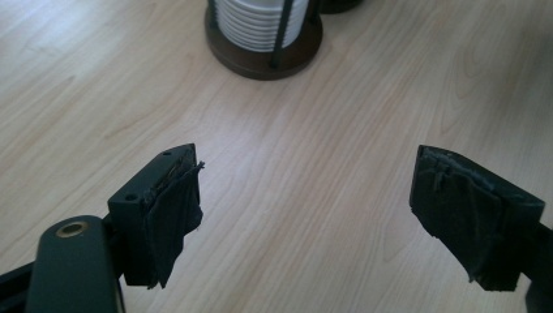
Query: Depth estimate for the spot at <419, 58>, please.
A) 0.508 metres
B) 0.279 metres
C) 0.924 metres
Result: B)
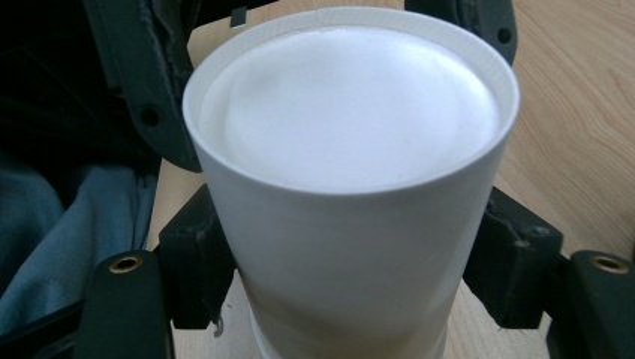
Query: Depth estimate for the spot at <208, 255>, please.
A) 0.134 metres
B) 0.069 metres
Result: B)
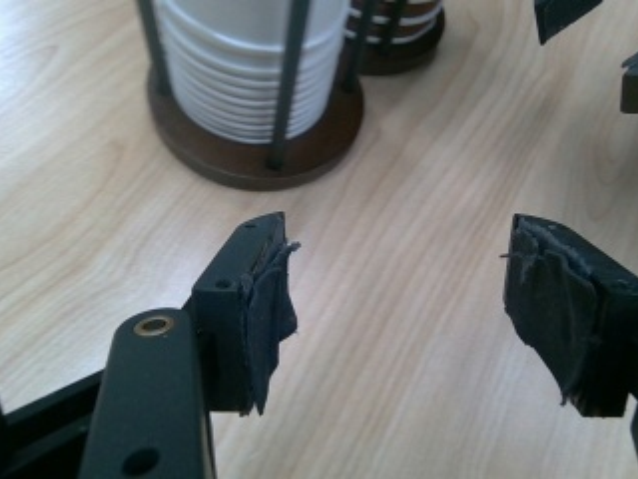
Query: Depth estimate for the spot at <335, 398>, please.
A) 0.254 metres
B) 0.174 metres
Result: B)
